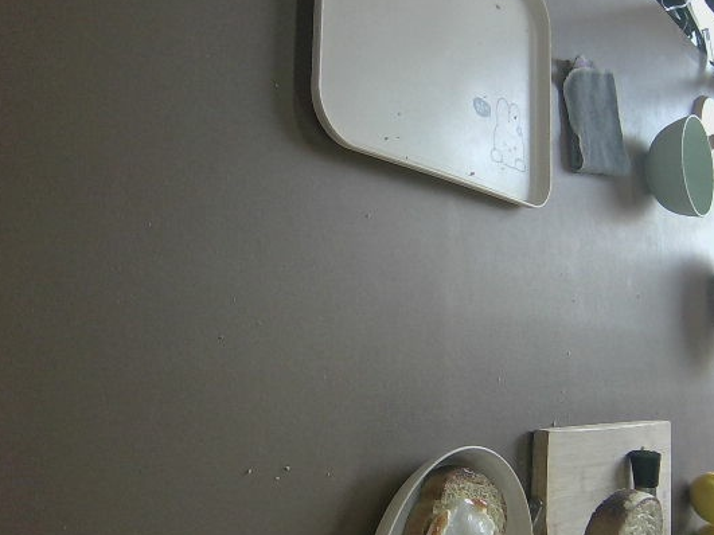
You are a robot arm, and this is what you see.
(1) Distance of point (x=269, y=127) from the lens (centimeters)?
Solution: 37.9 cm.
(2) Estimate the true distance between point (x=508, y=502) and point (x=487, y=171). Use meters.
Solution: 0.278 m.
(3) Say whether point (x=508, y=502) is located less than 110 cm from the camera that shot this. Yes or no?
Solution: Yes.
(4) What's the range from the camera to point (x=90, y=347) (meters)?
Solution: 0.294 m.
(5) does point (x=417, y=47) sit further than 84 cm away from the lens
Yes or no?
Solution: No.
